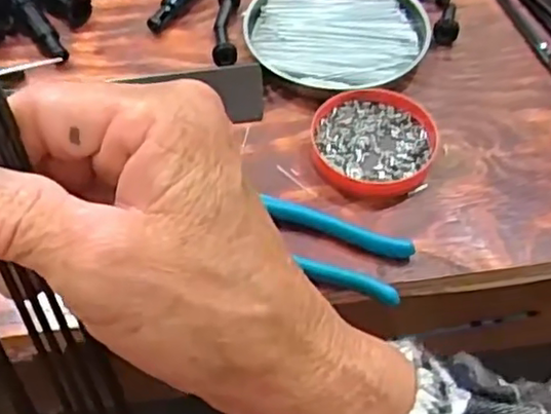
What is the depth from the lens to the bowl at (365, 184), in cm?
44.5
